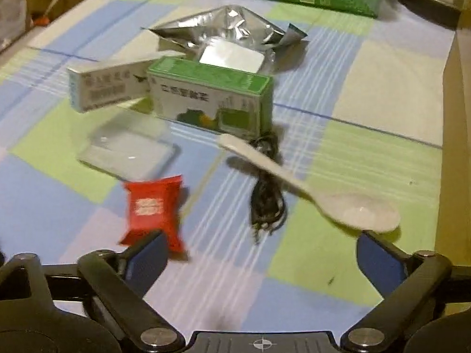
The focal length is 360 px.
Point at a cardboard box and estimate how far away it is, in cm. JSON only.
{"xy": [209, 97], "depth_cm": 29.5}
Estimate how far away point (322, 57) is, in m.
0.407
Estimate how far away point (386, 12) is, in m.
0.499
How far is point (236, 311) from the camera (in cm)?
20.9
